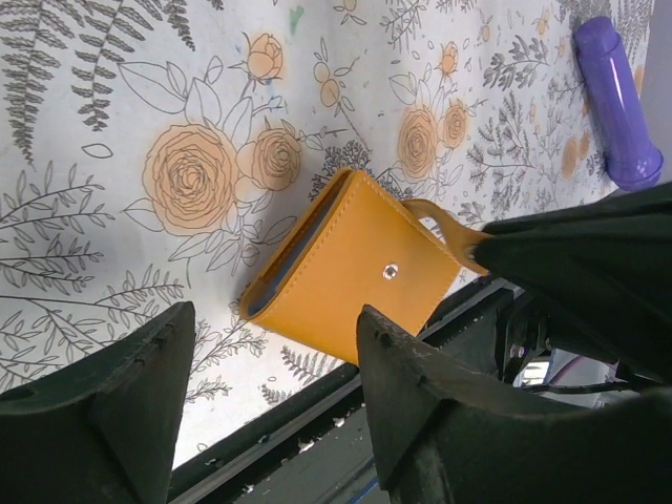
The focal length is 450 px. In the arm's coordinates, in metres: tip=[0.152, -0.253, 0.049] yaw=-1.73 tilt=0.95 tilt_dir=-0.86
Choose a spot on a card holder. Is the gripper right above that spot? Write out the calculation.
Card holder: pixel (347, 277)
Where the gripper would land: (206, 289)
Error right in the picture ≈ 0.052 m
Error up in the picture ≈ 0.001 m
Picture right, in the arm's axes = (cos(yaw), sin(yaw)) = (cos(-1.73), sin(-1.73)) = (-0.159, -0.987)
Picture up, in the arm's axes = (-sin(yaw), cos(yaw)) = (0.987, -0.159)
Move = error right × picture right + error up × picture up = 0.052 × (-0.159, -0.987) + 0.001 × (0.987, -0.159) = (-0.007, -0.051) m
New position = tip + move = (0.152, -0.253) + (-0.007, -0.051) = (0.145, -0.304) m
Distance to move = √((-0.007)² + (-0.051)²) = 0.051 m
Lined up (within 0.02 m)? 0.051 ≥ 0.02, so no
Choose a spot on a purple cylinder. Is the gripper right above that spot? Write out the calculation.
Purple cylinder: pixel (613, 100)
Where the gripper would land: (206, 289)
Error right in the picture ≈ 0.421 m
Error up in the picture ≈ 0.109 m
Picture right, in the arm's axes = (cos(yaw), sin(yaw)) = (cos(-1.73), sin(-1.73)) = (-0.159, -0.987)
Picture up, in the arm's axes = (-sin(yaw), cos(yaw)) = (0.987, -0.159)
Move = error right × picture right + error up × picture up = 0.421 × (-0.159, -0.987) + 0.109 × (0.987, -0.159) = (0.041, -0.433) m
New position = tip + move = (0.152, -0.253) + (0.041, -0.433) = (0.193, -0.686) m
Distance to move = √(0.041² + (-0.433)²) = 0.435 m
Lined up (within 0.02 m)? 0.435 ≥ 0.02, so no
